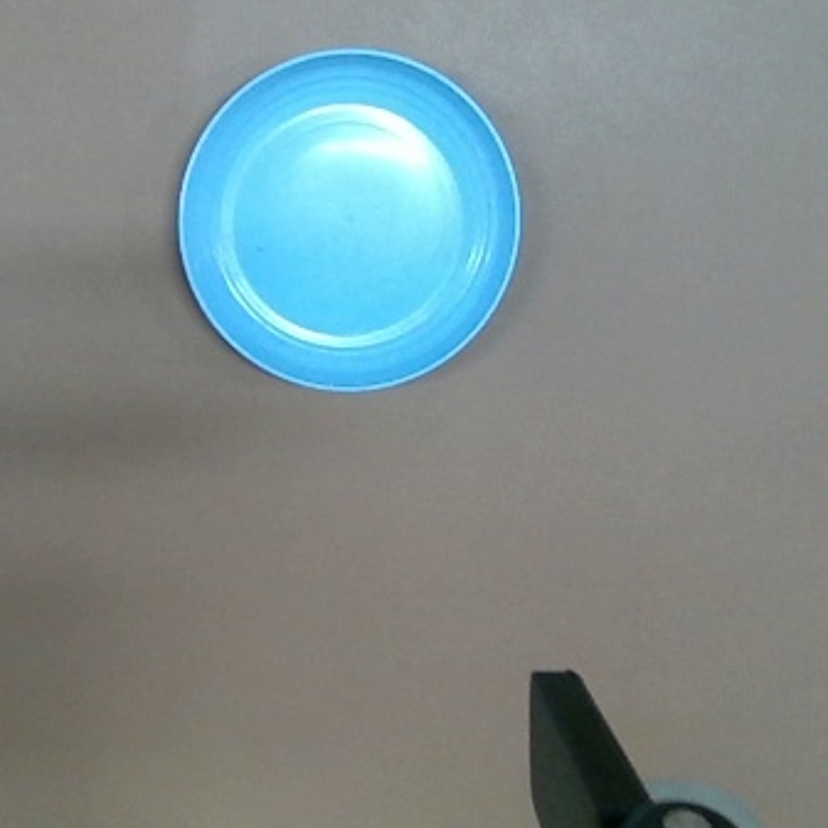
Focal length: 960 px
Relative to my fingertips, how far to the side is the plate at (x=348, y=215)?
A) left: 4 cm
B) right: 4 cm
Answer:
B
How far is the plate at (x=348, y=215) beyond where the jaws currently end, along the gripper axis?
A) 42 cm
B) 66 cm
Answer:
A
